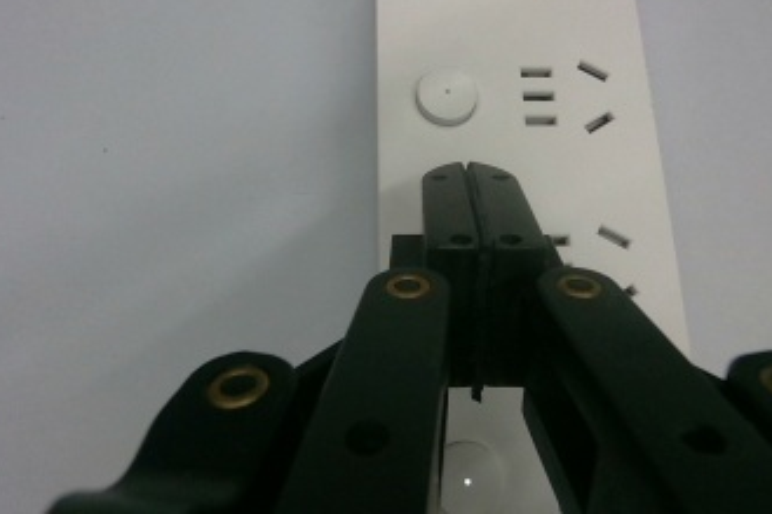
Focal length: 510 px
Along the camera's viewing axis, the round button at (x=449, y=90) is 12.8 cm out.
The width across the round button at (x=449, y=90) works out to 1.5 cm.
